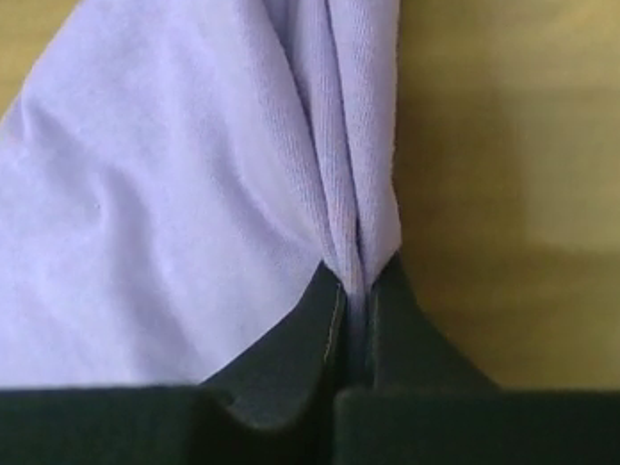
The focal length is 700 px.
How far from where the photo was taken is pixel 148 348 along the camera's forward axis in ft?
0.647

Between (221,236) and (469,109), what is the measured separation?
73mm

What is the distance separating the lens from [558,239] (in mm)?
176

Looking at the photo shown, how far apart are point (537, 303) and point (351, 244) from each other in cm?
7.3

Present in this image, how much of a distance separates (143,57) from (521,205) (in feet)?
0.352

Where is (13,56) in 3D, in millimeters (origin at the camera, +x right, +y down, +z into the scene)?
(-100, -60, 246)

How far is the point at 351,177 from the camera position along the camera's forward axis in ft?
0.447

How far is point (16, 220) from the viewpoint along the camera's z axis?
8.67 inches

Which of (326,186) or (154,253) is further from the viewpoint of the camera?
(154,253)

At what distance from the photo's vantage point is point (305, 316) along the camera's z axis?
0.355 feet

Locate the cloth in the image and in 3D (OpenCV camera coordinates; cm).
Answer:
(202,152), at (-2.6, -2.0, 17.8)

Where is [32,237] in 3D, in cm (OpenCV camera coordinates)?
(-8.1, 0.1, 21.8)

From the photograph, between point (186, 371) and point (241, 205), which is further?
point (186, 371)

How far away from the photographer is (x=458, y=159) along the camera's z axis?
0.185m

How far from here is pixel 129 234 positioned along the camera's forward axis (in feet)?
0.653

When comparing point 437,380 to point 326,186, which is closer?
point 437,380

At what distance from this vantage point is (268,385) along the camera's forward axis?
0.270ft

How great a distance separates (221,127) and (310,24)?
0.036 m
